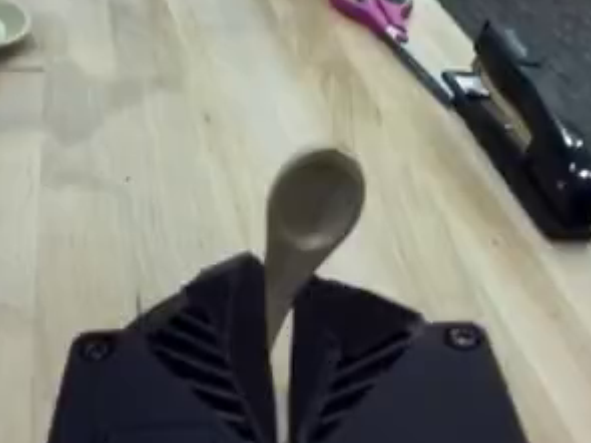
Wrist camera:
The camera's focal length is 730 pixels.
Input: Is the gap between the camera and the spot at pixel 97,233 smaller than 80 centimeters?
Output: yes
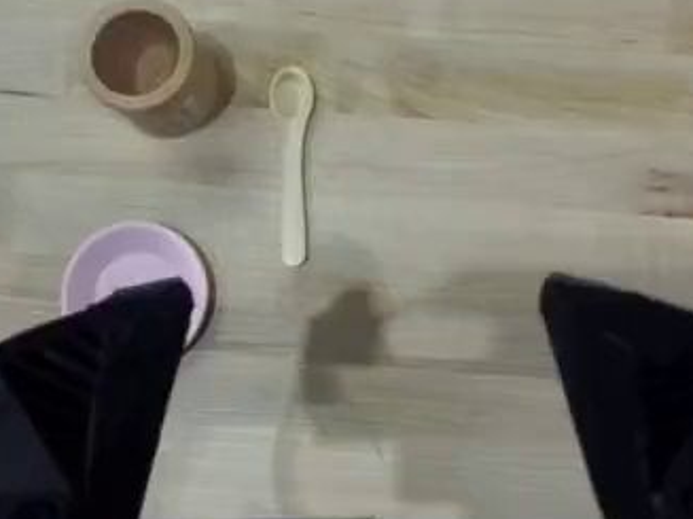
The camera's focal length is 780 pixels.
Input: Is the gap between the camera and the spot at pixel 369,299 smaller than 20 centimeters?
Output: no
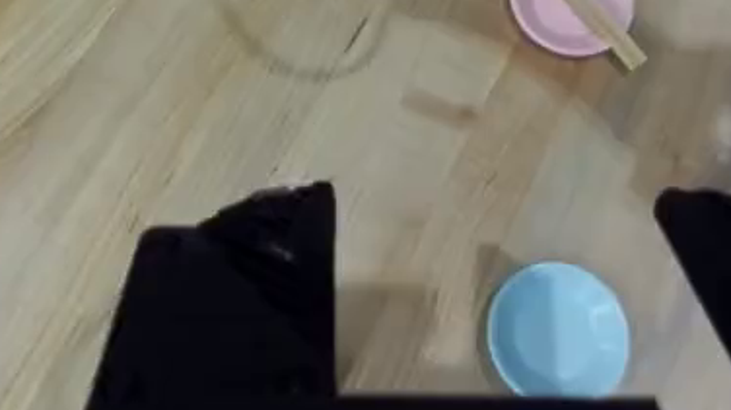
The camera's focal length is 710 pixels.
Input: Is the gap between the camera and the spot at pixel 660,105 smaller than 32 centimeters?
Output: no
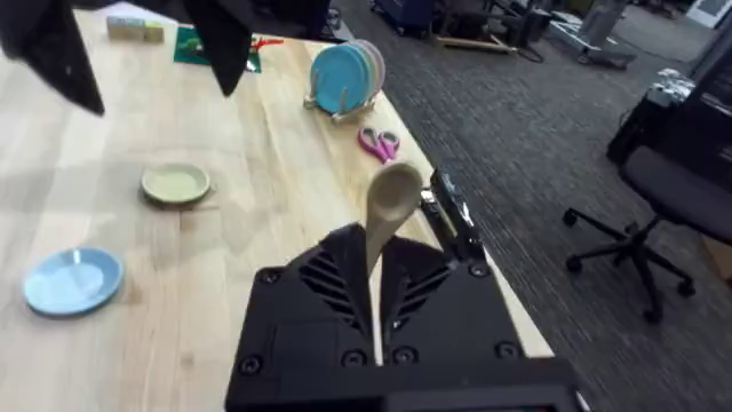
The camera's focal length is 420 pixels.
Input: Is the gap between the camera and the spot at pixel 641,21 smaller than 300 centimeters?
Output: no
